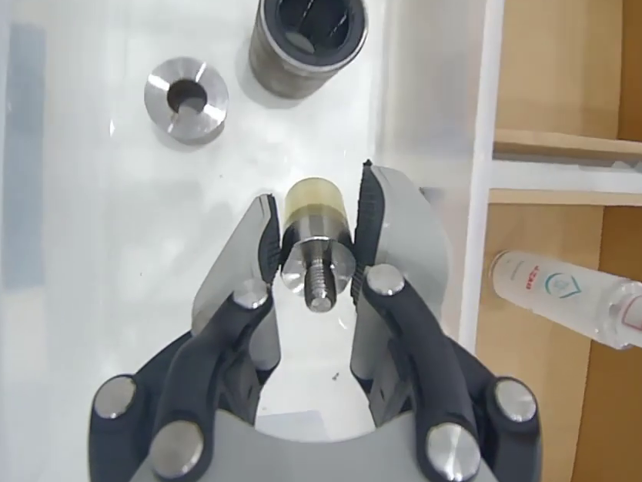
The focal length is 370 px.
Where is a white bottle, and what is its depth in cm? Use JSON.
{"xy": [609, 309], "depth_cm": 19.5}
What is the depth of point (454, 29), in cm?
18.1
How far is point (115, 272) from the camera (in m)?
0.22
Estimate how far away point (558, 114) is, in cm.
28.8
